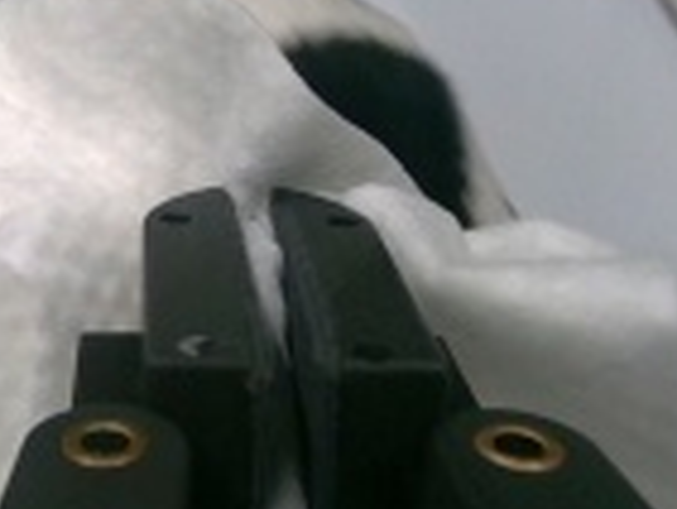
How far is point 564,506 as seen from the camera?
0.219ft

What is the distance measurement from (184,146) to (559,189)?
0.826 ft

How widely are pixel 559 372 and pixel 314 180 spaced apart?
3.4cm

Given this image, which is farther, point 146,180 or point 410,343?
point 146,180

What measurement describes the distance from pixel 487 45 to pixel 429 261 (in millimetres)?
288

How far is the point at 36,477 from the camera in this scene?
0.064 metres

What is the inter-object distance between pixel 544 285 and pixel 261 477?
0.131 ft

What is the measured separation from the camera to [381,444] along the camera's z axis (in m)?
0.077

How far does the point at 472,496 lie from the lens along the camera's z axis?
2.63 inches

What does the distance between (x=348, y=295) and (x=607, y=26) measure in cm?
32.9

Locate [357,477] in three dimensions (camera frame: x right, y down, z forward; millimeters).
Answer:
(1, 16, 77)

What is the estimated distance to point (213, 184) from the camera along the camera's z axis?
0.113m

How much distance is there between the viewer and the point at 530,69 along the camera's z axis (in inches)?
14.84

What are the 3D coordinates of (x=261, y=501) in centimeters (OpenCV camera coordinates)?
(-0.6, 1.9, 8.2)

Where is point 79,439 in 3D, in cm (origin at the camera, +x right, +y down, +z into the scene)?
(-1.7, 1.2, 6.9)

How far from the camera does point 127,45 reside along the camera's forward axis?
11.2cm

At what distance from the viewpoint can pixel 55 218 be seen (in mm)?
100

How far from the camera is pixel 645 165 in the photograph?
356 millimetres
